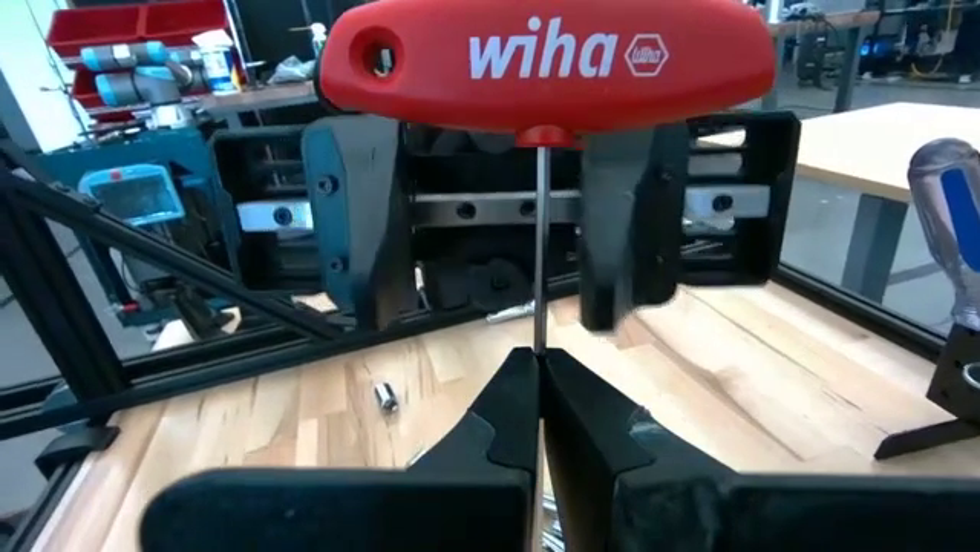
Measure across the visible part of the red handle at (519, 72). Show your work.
Real size ≈ 8.3 cm
Edge pixels: (320, 72), (774, 72)
Size in pixels = 774 - 320 = 454 px
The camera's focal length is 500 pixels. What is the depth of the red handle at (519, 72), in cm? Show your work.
Depth = focal length * real size / size in pixels = 500 * 8.3 / 454 = 9.1 cm
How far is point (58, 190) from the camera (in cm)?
40.8
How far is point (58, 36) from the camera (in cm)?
303.8
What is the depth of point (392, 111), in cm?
9.1
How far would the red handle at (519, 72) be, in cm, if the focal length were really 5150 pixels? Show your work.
Depth = focal length * real size / size in pixels = 5150 * 8.3 / 454 = 94.2 cm
